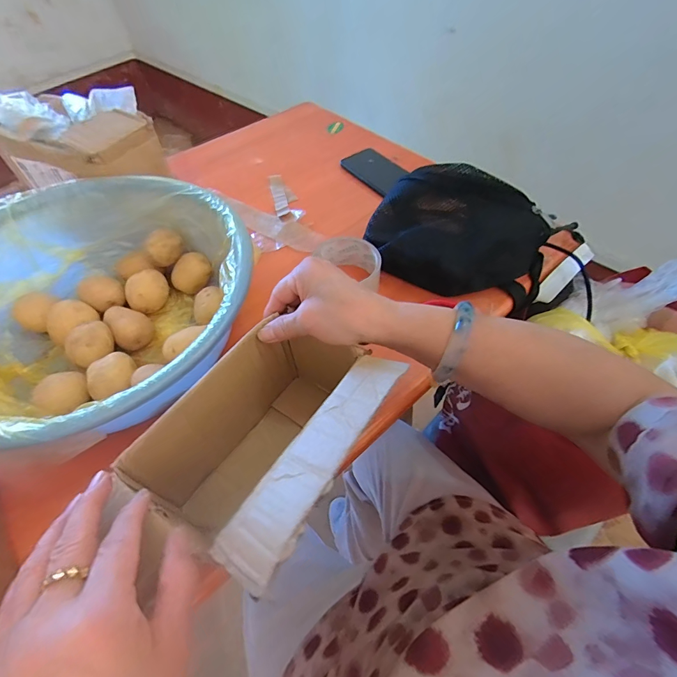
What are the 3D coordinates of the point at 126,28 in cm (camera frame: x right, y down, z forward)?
(-94.9, -139.0, 168.0)

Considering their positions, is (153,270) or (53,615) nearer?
(53,615)

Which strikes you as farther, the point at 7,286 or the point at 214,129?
the point at 214,129

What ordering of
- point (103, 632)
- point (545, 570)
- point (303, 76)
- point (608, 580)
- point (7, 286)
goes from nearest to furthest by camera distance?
point (103, 632), point (608, 580), point (545, 570), point (7, 286), point (303, 76)

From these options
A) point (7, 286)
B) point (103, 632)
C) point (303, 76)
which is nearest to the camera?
point (103, 632)

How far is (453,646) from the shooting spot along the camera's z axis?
9.22 inches

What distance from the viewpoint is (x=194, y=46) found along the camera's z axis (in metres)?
1.57

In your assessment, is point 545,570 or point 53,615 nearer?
point 53,615

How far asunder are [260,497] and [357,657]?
23.9 cm

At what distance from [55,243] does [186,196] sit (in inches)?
6.90

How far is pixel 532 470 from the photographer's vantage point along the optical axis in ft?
1.61

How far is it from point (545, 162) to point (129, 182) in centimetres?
79.0

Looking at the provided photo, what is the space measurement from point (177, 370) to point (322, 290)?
0.13 meters

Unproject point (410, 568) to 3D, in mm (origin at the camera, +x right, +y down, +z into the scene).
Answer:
(81, 260, 424)

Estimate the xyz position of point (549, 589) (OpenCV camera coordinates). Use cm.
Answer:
(13.2, 15.7, 23.5)

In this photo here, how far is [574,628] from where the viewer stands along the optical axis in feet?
0.71

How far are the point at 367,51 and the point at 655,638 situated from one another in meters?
1.42

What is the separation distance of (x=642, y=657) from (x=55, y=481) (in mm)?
505

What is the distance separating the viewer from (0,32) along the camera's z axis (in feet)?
4.91

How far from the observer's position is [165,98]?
1823 mm

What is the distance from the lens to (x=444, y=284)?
456 millimetres

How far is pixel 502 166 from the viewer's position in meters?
0.94

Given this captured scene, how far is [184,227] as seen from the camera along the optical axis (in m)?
0.47
